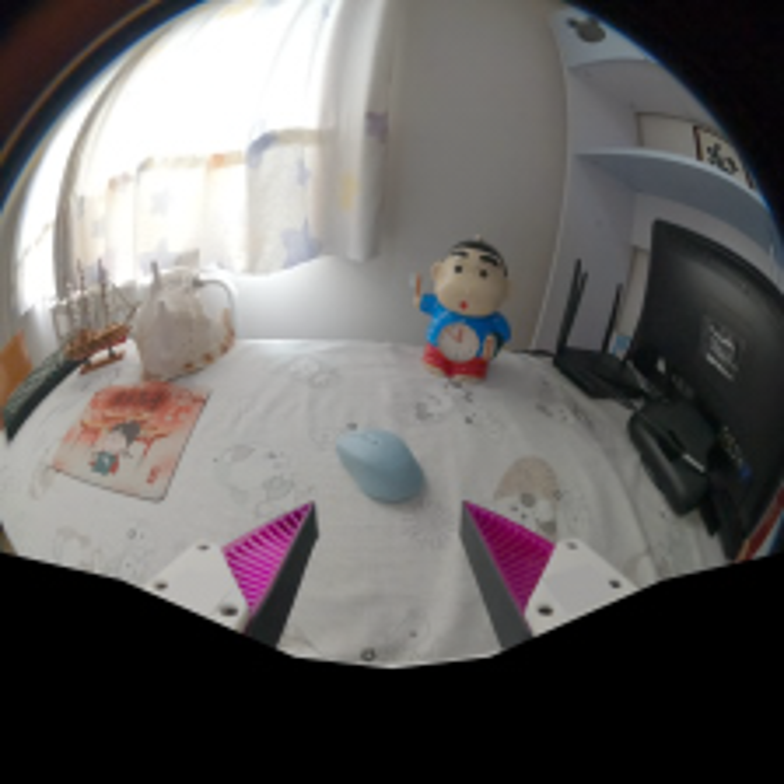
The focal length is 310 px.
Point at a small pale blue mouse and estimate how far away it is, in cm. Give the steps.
Pixel: (383, 463)
Opposite edges: (358, 430), (405, 500)
Size in the image = sqrt((405 - 358)**2 + (500 - 430)**2) = 84 px
Actual size ~ 8.4 cm
Distance from the camera = focal length * actual size / size in the image = 310 * 8.4 / 84 = 31.0 cm
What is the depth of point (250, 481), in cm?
28.2
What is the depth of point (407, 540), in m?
0.251
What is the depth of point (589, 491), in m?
0.302
